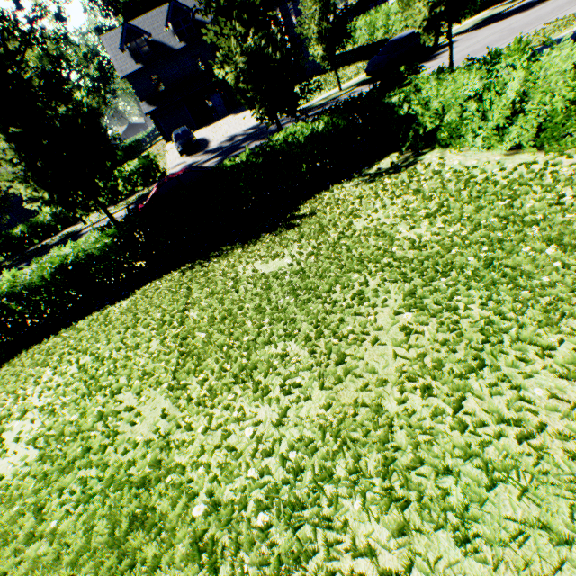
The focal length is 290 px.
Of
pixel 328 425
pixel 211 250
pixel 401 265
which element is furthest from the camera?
pixel 211 250

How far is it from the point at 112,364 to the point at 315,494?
4.47m

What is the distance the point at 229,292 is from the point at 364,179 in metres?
4.93

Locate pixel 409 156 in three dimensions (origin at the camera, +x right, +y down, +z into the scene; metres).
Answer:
(3.29, -3.58, 7.82)

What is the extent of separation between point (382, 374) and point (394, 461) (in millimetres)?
928

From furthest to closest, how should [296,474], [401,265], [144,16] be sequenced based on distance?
[144,16] > [401,265] > [296,474]

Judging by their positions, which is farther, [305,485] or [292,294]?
[292,294]

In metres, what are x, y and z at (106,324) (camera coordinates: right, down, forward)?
(-4.39, 0.88, 6.98)

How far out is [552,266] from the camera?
9.53 feet

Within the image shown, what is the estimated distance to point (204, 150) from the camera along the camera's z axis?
78.8ft

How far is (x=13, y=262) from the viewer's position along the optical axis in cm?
1934

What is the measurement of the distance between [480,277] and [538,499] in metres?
2.20

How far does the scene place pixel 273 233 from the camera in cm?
720

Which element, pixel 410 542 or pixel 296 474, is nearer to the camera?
pixel 410 542

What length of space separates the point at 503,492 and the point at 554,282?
6.91ft

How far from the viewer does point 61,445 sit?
12.7ft

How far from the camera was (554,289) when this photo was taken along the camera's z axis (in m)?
2.64

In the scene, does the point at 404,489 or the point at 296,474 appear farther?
the point at 296,474

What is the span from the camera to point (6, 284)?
8219 mm

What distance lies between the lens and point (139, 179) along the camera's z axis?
21.6m

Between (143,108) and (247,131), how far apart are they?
52.3 ft

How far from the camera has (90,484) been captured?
9.61 ft

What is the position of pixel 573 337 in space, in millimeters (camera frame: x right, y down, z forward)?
(2167, 372, 2184)
